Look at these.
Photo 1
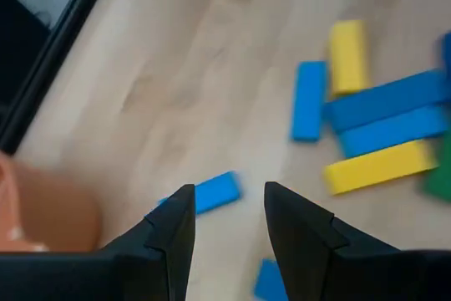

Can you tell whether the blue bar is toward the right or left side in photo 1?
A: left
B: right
B: right
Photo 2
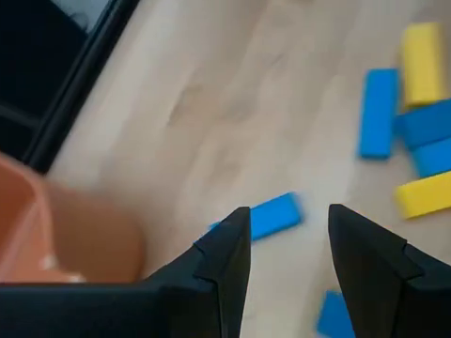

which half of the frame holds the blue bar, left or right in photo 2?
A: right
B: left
A: right
